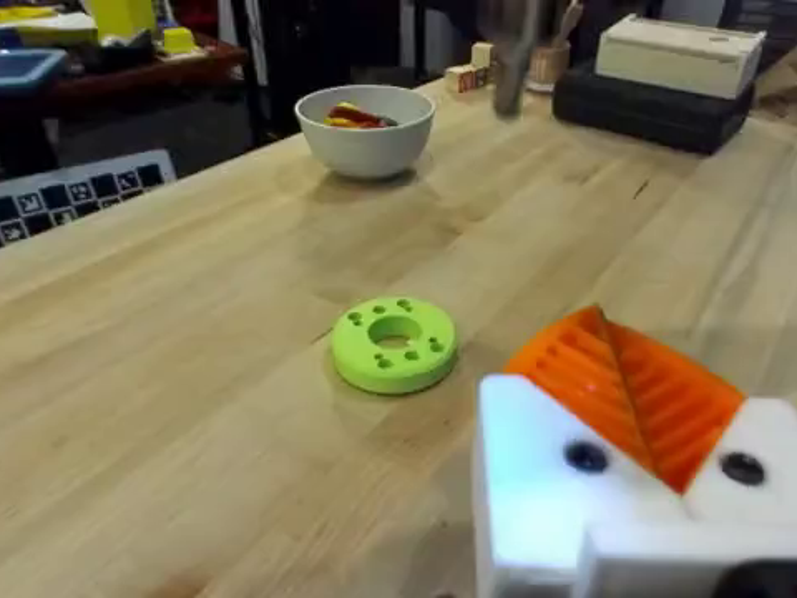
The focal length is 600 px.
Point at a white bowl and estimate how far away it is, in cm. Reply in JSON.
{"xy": [362, 151], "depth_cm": 61.9}
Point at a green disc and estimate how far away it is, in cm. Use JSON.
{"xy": [396, 333], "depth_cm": 44.7}
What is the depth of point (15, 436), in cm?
36.9
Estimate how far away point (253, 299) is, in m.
0.489
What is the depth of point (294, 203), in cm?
63.0
